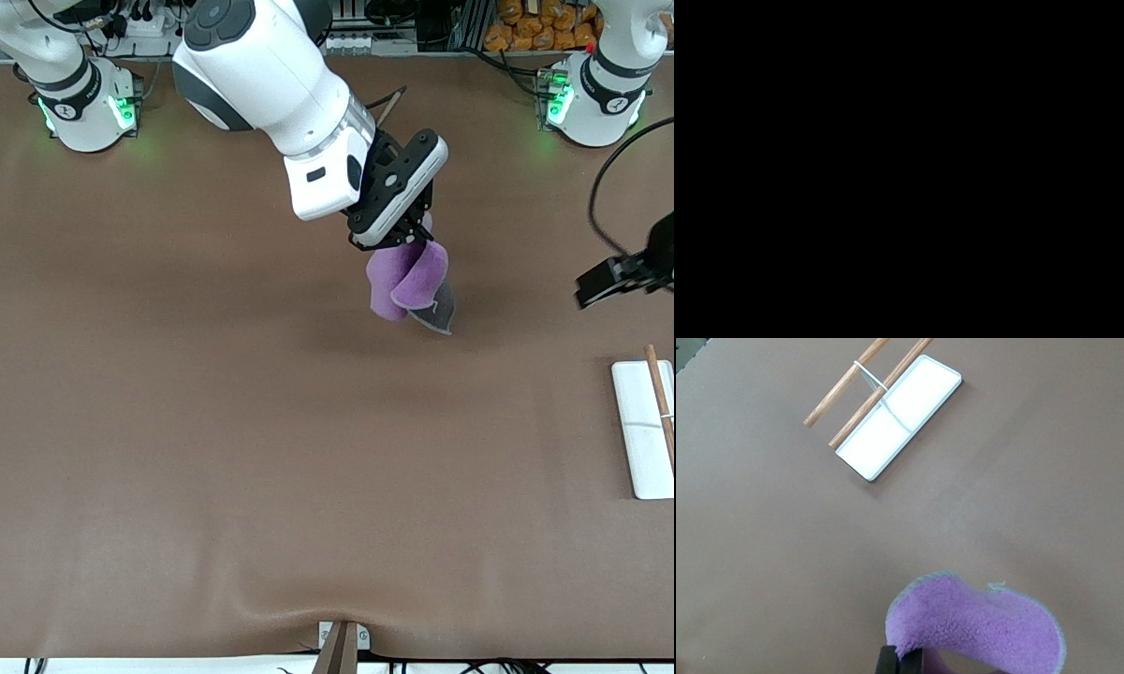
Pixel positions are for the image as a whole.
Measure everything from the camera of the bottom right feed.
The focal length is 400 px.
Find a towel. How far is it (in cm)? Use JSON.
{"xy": [987, 632], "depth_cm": 16.0}
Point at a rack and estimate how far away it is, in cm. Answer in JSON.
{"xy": [905, 409], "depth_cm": 69.6}
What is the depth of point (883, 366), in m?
0.761
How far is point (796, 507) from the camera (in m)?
0.709
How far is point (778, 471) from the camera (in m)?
0.755
